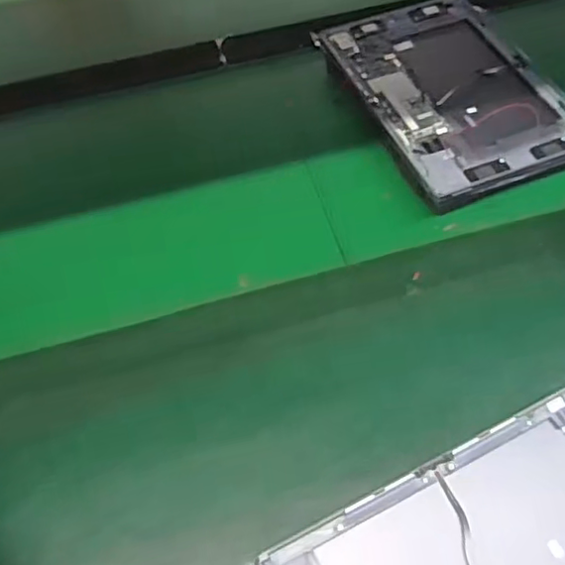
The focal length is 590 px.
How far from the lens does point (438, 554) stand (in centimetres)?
34.0

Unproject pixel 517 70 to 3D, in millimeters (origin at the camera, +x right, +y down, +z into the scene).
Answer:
(229, -200, 569)

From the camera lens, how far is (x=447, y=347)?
0.448 m

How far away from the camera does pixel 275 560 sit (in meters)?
0.341

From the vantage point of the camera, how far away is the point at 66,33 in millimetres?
1283

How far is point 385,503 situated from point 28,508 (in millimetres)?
238

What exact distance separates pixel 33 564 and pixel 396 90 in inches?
19.25

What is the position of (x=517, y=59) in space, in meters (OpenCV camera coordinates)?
(0.230, -0.211, 0.573)

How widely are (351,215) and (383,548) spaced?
0.281m

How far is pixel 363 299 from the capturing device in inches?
18.28

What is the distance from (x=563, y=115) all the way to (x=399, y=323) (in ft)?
0.853

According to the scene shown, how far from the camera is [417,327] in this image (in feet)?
1.487

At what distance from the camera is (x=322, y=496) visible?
398 mm

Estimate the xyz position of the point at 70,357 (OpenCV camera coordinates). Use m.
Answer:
(-0.149, 0.057, 0.438)

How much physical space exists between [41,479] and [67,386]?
0.213 feet

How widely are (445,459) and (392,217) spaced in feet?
0.767

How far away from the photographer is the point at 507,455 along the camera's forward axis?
365 mm

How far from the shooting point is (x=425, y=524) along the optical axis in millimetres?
349
